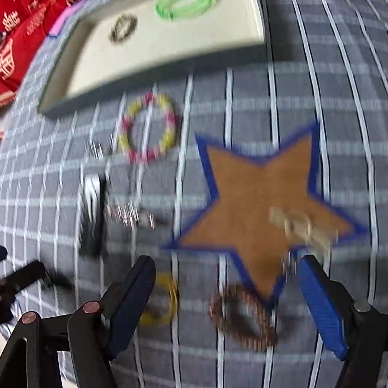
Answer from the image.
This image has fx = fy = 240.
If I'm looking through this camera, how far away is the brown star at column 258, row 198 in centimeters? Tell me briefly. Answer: 17.4 centimetres from the camera.
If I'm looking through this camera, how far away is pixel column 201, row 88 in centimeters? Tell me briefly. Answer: 21.2 centimetres from the camera.
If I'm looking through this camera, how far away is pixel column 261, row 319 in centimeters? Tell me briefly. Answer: 14.7 centimetres from the camera.
